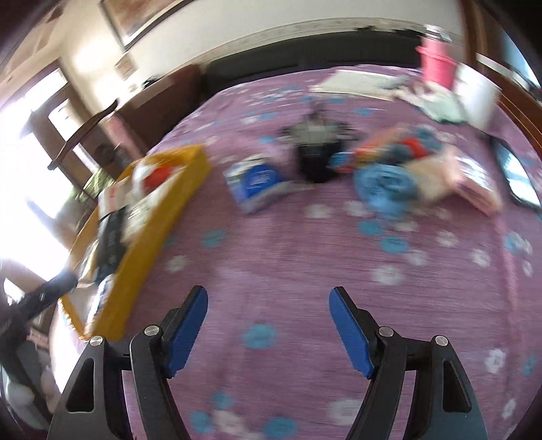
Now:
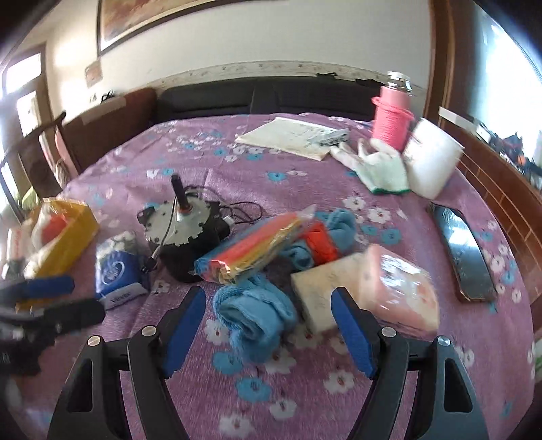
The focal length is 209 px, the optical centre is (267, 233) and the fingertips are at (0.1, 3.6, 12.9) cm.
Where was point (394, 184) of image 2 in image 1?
[453, 116]
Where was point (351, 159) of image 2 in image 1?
[415, 98]
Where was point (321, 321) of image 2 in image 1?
[429, 191]
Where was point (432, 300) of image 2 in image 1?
[496, 190]
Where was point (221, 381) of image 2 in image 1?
[367, 241]
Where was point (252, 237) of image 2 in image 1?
[373, 138]
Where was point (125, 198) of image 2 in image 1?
[232, 140]
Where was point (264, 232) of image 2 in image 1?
[380, 136]
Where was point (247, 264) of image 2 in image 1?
[379, 151]
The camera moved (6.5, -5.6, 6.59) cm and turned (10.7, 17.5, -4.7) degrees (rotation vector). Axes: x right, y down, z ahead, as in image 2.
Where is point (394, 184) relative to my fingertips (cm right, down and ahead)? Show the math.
Same point in image 1: (453, 116)
Lens distortion: too large to triangulate
Estimated depth ≈ 24.4 cm
Right of the camera ≈ 17.6 cm
Down from the camera ≈ -6.9 cm
From the fingertips = (right, down, depth) - fingertips = (17.6, -6.9, 24.4) - (0.1, 3.6, 12.9) = (17.5, -10.5, 11.5) cm
Would closing now pinch that exact spot? no
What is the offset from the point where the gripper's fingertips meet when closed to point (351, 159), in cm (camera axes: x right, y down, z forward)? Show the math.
Same point in image 1: (415, 98)
Lens distortion: too large to triangulate
Estimated depth ≈ 29.6 cm
Right of the camera ≈ 13.2 cm
Down from the camera ≈ -11.7 cm
From the fingertips = (right, down, depth) - fingertips = (13.2, -11.7, 29.6) - (0.1, 3.6, 12.9) = (13.1, -15.3, 16.7) cm
Would closing now pinch that exact spot? no
